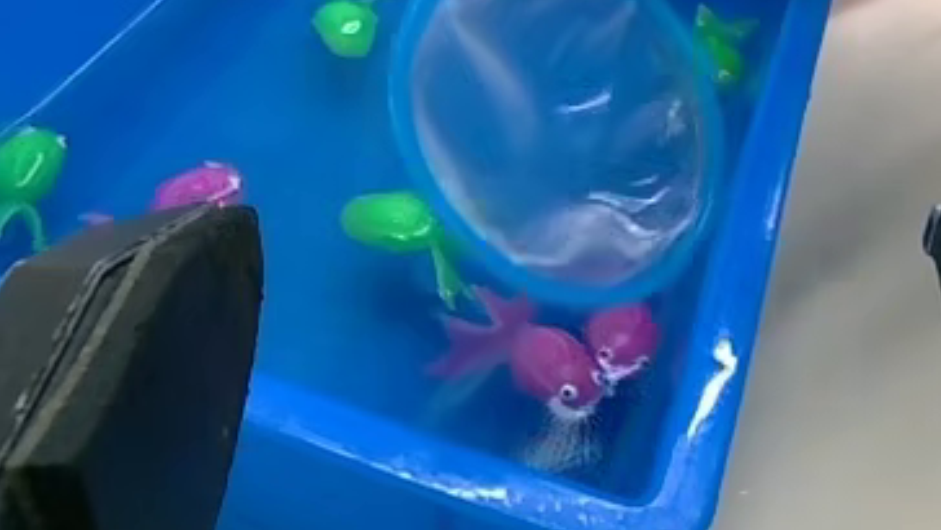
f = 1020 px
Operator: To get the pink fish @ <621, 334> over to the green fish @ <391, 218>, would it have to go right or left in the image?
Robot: Left
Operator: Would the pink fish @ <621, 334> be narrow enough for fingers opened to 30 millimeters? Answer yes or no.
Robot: Yes
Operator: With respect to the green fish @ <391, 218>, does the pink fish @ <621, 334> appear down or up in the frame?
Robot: Down
